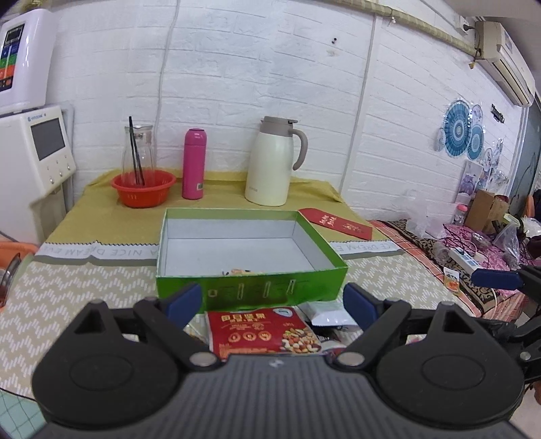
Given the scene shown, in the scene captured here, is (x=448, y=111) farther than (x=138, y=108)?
Yes

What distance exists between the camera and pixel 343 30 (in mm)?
667

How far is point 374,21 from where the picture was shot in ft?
2.188

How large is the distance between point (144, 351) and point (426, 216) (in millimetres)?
1148

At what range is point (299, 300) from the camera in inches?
14.96

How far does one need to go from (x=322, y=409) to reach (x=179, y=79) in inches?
31.36

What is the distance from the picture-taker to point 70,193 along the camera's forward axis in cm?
61.8

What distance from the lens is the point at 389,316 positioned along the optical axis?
0.270 feet

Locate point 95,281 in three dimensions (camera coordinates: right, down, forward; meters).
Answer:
(-0.301, 0.093, 0.325)

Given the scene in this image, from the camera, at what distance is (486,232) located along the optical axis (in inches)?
46.44

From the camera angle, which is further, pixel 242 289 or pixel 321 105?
pixel 321 105

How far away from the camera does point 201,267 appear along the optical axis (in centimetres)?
42.7

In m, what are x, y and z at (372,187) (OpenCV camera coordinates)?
(0.396, -0.158, 1.004)

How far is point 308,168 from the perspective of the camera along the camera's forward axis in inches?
34.71

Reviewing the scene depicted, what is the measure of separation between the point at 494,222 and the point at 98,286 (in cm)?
178.2

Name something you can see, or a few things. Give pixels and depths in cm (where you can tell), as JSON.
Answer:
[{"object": "small snack", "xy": [238, 271]}, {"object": "red snack packet", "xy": [262, 332], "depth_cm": 28.1}, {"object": "table", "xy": [84, 287], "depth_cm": 30.5}, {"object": "green box", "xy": [250, 290], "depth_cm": 33.6}]

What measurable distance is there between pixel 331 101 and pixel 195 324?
79.8 cm

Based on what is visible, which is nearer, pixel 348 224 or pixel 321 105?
pixel 348 224
